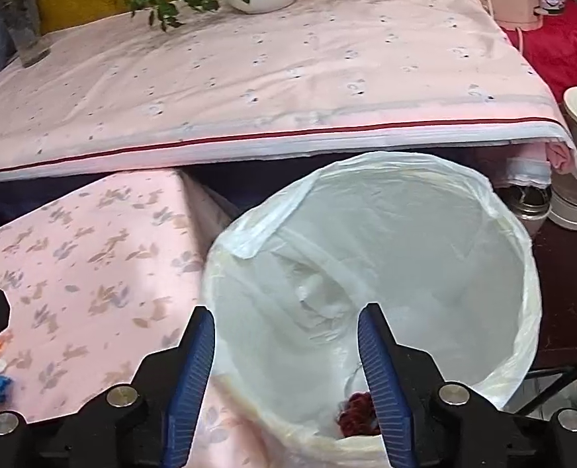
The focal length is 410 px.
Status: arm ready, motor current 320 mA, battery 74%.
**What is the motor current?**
The motor current is 320 mA.

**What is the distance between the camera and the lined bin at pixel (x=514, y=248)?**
27 centimetres

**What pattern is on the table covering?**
A small floral print on pale pink

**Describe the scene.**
A black two-fingered gripper is held above a round bin with a pale plastic liner, which has a small dark reddish item inside. Around it are surfaces covered in pale pink floral cloth, one edged with a dark red stripe. Some green leaves and part of a white pot show at the top.

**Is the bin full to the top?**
No, it's nearly empty.

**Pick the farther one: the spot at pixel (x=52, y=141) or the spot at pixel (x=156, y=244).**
The spot at pixel (x=52, y=141)

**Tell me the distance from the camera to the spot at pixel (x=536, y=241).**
59 centimetres

